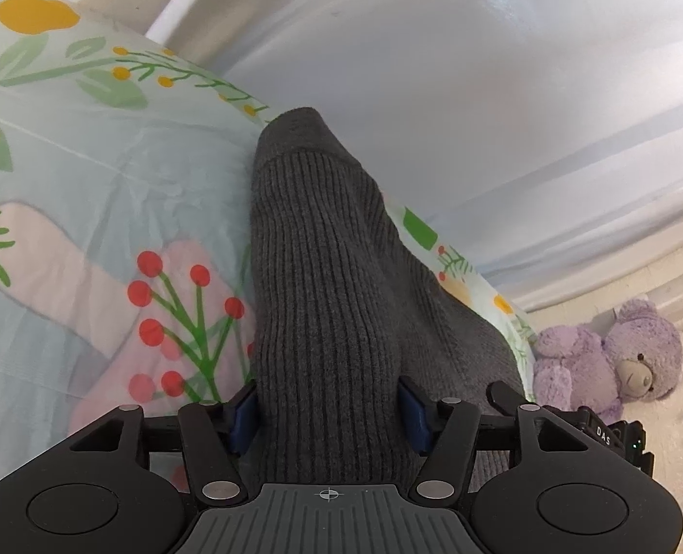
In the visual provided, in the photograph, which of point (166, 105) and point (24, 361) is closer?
point (24, 361)

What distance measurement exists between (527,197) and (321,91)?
32.1cm

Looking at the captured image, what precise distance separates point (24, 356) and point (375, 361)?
127 millimetres

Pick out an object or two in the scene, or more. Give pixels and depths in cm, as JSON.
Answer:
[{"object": "white curtain-like backdrop", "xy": [495, 99], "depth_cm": 31.3}, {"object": "dark grey ribbed knit garment", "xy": [326, 287], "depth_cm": 14.1}, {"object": "small purple plush teddy bear", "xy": [618, 360], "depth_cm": 47.5}]

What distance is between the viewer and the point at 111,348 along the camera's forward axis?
4.54 inches

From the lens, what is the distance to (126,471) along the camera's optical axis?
5.7cm

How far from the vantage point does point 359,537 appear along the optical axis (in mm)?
47

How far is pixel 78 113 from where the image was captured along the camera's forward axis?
0.131m

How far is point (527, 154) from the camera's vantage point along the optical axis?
0.381m

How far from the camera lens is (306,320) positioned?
13.2 centimetres

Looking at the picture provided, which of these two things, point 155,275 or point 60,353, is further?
point 155,275

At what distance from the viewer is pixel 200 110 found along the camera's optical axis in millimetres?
196

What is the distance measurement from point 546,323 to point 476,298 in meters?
0.413

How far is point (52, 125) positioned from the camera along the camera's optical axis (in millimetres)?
118

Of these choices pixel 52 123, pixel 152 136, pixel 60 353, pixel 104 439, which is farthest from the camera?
pixel 152 136

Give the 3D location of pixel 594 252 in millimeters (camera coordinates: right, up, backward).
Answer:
(510, 56, -601)

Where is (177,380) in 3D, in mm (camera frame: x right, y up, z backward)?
(-66, -41, -132)

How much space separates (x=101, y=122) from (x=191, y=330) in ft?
0.380
